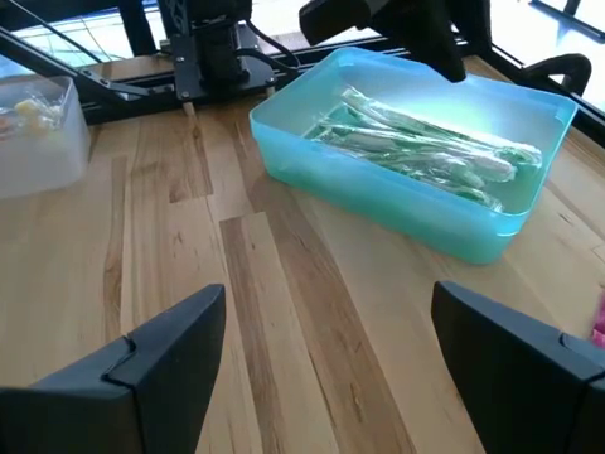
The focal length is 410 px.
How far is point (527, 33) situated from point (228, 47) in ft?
9.205

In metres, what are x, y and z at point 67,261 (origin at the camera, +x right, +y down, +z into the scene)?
(-0.206, 0.030, 0.354)

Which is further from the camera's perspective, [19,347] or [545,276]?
[545,276]

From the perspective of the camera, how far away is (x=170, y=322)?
0.261 ft

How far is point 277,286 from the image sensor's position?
0.328 meters

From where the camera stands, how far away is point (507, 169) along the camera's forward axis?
34.0cm

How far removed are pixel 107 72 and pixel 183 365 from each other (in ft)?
2.091

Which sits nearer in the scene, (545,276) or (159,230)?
(545,276)

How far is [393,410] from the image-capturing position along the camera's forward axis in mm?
259

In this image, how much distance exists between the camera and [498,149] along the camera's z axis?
0.407m

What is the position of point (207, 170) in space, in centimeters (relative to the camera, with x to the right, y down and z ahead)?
(-10.1, -6.0, 43.5)

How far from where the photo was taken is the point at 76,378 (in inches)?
2.30

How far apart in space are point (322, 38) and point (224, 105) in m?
0.318

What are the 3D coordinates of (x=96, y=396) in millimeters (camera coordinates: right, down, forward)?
(-25, 21, 50)

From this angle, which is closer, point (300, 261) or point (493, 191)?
point (300, 261)

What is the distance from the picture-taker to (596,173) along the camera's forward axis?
40.8 centimetres

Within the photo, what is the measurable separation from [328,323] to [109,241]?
21.4 centimetres

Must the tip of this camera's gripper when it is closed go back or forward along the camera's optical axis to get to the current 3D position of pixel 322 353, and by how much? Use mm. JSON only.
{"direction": "forward", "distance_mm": 178}

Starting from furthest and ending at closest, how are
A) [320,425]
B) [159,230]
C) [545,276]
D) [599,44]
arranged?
1. [599,44]
2. [159,230]
3. [545,276]
4. [320,425]

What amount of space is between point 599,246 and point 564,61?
27.1 cm

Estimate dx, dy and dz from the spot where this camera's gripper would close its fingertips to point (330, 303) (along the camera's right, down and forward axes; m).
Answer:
(0.012, 0.040, 0.206)

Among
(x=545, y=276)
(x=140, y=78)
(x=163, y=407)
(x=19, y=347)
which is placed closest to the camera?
(x=163, y=407)

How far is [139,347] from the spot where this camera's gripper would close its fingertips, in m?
0.055

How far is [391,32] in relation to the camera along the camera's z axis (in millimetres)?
267

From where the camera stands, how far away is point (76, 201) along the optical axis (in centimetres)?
40.9

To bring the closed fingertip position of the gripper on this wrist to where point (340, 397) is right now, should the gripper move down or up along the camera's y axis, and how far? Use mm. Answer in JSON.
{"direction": "down", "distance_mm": 93}

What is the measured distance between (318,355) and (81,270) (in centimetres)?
21.6
